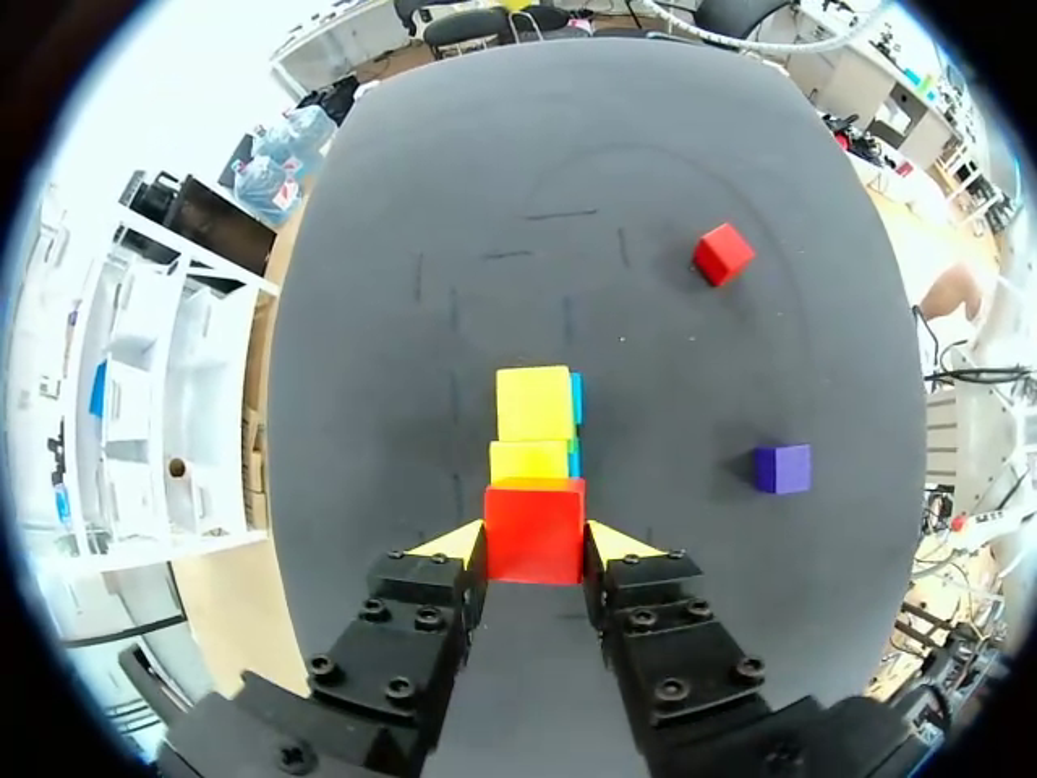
Measuring distance in pixels from the image's bottom edge, which of the yellow cubes or the red cube at x=535, y=529 is closer?
=> the red cube
If you scatter-plot the objects' pixel coordinates on matplotlib's default y-up axes without inverting them, which of the yellow cubes or the red cube at x=535, y=529 is plotted higher?
=> the red cube
